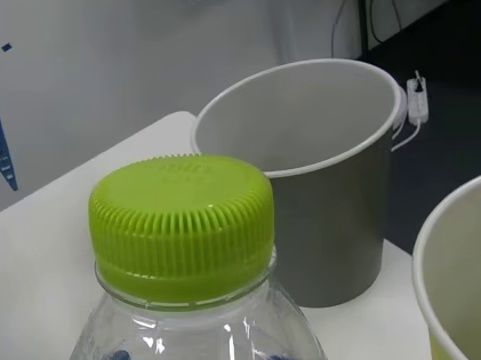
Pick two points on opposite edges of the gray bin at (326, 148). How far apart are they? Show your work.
Actual span ≈ 24.2 cm
Edges: (265, 72), (382, 247)
Apparent span = √((382 - 265)² + (247 - 72)²) = 211 px
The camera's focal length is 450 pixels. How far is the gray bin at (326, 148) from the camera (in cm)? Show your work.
Depth = focal length × actual span / apparent span = 450 × 24.2 / 211 = 51.6 cm
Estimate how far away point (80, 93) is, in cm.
174.1
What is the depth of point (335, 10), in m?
2.20
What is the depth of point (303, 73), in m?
0.52
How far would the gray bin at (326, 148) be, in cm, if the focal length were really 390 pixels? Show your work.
Depth = focal length × actual span / apparent span = 390 × 24.2 / 211 = 44.7 cm
